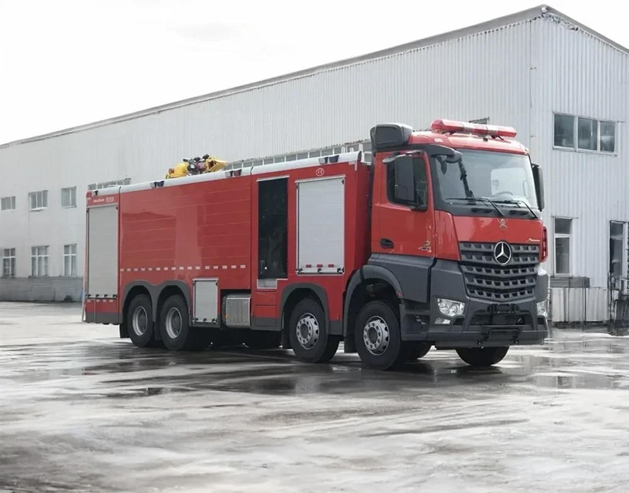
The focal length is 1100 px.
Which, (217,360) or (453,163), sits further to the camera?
(217,360)

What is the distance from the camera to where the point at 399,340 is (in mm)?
15453

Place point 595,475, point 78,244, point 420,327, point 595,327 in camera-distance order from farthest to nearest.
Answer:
point 78,244
point 595,327
point 420,327
point 595,475

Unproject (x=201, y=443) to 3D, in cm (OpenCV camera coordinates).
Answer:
(-93, 162, 905)

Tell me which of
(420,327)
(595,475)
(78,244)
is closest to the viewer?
(595,475)

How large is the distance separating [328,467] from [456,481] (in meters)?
1.00

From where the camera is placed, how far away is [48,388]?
529 inches

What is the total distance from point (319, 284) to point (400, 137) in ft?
8.84

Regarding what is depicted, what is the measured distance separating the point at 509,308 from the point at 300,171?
4.10 meters

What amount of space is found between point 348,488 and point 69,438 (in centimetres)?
313

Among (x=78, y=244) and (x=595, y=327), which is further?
(x=78, y=244)

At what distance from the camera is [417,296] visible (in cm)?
1515

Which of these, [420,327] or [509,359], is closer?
[420,327]

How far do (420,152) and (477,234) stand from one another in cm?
139

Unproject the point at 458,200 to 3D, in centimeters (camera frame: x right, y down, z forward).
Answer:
(200, -63, 1520)

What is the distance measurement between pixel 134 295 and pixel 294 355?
4.21 m

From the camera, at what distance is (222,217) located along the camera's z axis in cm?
1911

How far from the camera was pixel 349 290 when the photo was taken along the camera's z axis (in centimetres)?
1612

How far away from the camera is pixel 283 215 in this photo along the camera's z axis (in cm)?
1770

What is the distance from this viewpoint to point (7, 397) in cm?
1238

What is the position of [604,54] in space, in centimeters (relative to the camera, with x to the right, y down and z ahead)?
(853, -566, 3234)

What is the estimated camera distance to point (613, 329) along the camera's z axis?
2919 centimetres

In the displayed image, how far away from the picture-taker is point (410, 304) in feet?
50.1
